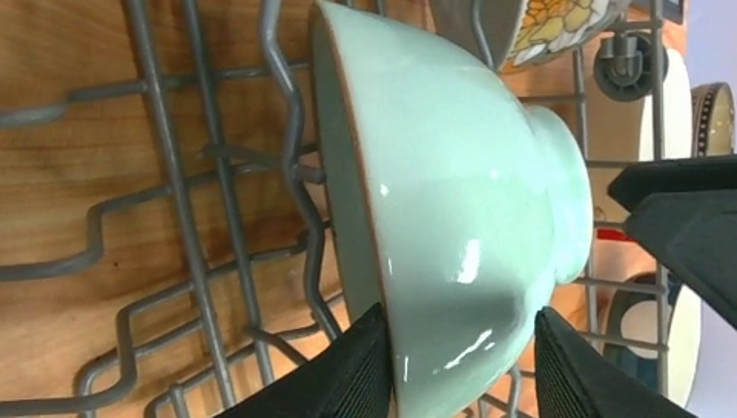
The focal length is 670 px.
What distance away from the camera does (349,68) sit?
0.136m

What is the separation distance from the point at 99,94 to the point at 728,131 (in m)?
0.530

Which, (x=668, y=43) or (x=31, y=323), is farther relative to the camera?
(x=668, y=43)

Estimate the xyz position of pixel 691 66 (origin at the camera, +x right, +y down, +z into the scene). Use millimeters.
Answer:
(348, -154, 678)

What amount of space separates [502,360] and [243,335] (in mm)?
105

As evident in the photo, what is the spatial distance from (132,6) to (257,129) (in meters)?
0.054

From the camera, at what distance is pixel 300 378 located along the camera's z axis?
99 millimetres

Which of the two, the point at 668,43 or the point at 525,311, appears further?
the point at 668,43

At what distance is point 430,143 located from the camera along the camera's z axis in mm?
133

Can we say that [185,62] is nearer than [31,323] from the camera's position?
No

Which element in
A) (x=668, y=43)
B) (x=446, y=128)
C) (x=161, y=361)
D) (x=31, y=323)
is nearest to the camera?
(x=446, y=128)

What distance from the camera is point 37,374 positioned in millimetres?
174

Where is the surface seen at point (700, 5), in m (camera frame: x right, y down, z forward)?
(0.352, -0.217, 0.665)

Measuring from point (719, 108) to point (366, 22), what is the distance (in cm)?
46.4

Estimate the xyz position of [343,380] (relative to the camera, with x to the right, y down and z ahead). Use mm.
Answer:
(-3, 25, 99)

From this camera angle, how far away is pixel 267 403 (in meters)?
0.090

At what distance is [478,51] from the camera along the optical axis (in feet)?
0.714

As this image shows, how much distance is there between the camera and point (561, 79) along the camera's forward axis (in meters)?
0.392

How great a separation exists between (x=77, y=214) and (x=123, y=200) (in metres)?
0.012

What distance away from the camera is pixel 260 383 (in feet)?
0.756

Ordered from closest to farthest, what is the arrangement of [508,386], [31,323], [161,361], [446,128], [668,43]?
[446,128], [31,323], [161,361], [508,386], [668,43]

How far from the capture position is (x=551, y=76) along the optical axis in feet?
1.260

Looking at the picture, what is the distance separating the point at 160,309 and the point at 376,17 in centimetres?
10.6
